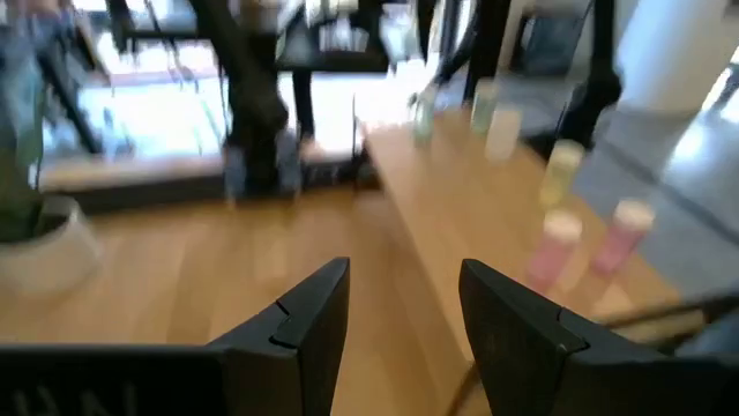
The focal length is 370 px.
<question>which way from the jaws is the bottle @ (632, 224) in the image, right or left?</question>
<answer>Right.</answer>
<question>With the gripper camera fixed, should the white cap @ (562, 224) be shifted right or left to centre it horizontally?</question>
<answer>Left.</answer>
